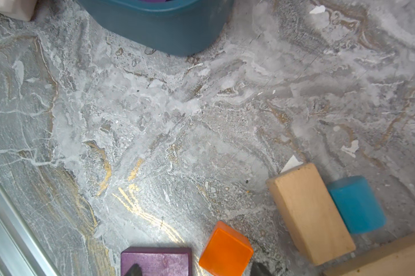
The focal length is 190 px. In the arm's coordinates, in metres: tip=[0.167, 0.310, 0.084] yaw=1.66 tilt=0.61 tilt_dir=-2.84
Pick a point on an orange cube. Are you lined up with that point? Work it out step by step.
Orange cube: pixel (225, 253)
Going straight down, the gripper lands at: (208, 249)
Error right in the image ≈ 0.012 m
Error up in the image ≈ -0.001 m
Image right, in the arm's axes = (cos(yaw), sin(yaw)) = (cos(1.66), sin(1.66)) = (-0.089, 0.996)
Image up, in the arm's axes = (-sin(yaw), cos(yaw)) = (-0.996, -0.089)
Move = error right · image right + error up · image up = 0.012 · (-0.089, 0.996) + (-0.001) · (-0.996, -0.089) = (0.000, 0.012) m
Goal = tip + move = (0.167, 0.310) + (0.000, 0.012) = (0.167, 0.322) m
Length of the move = √(0.000² + 0.012²) = 0.012 m
Lined up (within 0.02 m)? 0.012 < 0.02, so yes
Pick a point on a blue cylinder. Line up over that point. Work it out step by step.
Blue cylinder: pixel (357, 204)
Going straight down, the gripper lands at: (208, 249)
Error right in the image ≈ 0.100 m
Error up in the image ≈ 0.031 m
Image right, in the arm's axes = (cos(yaw), sin(yaw)) = (cos(1.66), sin(1.66)) = (-0.089, 0.996)
Image up, in the arm's axes = (-sin(yaw), cos(yaw)) = (-0.996, -0.089)
Move = error right · image right + error up · image up = 0.100 · (-0.089, 0.996) + 0.031 · (-0.996, -0.089) = (-0.040, 0.097) m
Goal = tip + move = (0.167, 0.310) + (-0.040, 0.097) = (0.127, 0.407) m
Length of the move = √((-0.040)² + 0.097²) = 0.105 m
Lined up before moving (within 0.02 m)? 0.105 ≥ 0.02, so no
